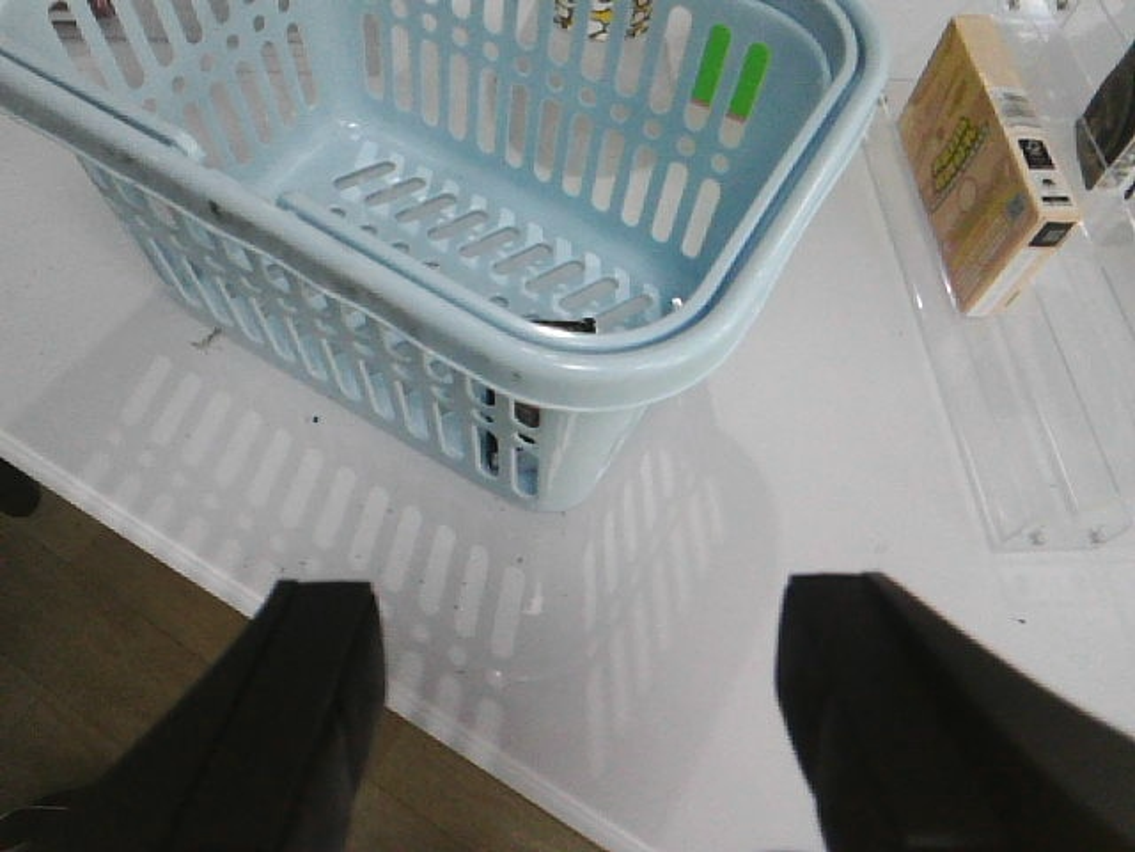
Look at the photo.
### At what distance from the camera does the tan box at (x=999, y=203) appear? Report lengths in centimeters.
The depth is 46.4 centimeters.

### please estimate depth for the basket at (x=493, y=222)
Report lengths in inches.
19.9 inches from the camera.

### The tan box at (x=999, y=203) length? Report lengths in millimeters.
About 158 millimeters.

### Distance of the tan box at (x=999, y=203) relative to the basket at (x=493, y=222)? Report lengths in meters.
My estimate is 0.273 meters.

